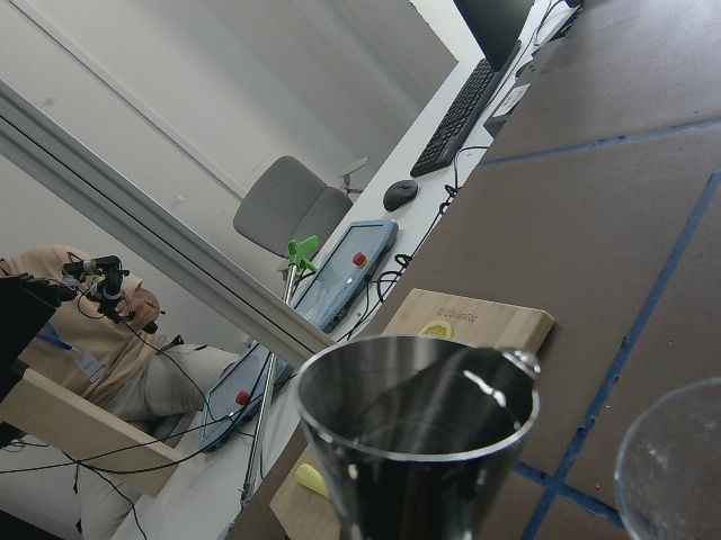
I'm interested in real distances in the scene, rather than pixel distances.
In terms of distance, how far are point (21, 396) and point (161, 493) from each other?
14.61 inches

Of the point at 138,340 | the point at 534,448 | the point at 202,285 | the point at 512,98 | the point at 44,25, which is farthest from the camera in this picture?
the point at 44,25

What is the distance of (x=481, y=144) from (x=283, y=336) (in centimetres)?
68.2

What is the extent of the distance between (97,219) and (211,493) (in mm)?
660

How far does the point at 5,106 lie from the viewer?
1.775 ft

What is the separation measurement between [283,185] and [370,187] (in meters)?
0.811

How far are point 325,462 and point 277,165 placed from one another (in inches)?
83.84

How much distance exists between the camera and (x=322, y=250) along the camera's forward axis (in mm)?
1391

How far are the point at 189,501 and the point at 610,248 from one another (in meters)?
0.954

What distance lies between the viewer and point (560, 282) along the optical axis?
0.533m

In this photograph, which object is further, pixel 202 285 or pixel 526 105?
pixel 526 105

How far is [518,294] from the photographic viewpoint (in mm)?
570

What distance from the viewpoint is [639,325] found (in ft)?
1.419

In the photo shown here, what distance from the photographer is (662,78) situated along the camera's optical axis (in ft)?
2.060

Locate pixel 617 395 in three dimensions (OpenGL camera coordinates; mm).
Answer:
(200, -96, -407)

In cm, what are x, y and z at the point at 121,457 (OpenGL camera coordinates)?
(-54.3, -41.8, -118.3)

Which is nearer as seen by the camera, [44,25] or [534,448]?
[534,448]

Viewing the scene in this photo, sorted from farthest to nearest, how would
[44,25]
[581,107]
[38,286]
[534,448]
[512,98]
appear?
[44,25] > [38,286] > [512,98] > [581,107] > [534,448]

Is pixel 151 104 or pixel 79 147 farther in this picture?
pixel 151 104

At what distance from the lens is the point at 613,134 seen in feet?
2.063

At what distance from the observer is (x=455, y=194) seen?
0.917 meters

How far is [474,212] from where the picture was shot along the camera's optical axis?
75.6 centimetres

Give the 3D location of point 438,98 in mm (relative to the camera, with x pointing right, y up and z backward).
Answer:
(233, 524, -1570)
